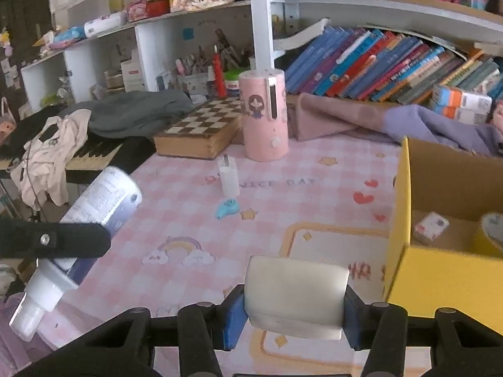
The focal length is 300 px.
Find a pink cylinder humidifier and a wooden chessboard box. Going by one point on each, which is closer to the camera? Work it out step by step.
Pink cylinder humidifier: at (261, 86), depth ≈ 47.4 cm
Wooden chessboard box: at (204, 132), depth ≈ 57.4 cm
Compare the depths: 47.4 < 57.4
Answer: pink cylinder humidifier
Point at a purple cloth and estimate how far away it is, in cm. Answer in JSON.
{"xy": [415, 121], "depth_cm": 59.5}
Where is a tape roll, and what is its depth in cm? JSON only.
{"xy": [501, 237], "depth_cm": 36.4}
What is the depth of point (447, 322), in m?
0.08
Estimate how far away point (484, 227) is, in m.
0.36
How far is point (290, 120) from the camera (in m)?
0.66
